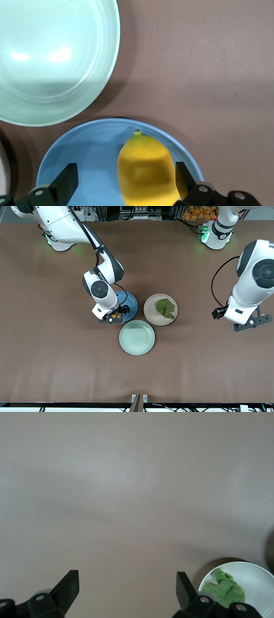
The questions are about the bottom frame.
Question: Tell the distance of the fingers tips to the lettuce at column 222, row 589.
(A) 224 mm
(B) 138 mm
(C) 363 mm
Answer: C

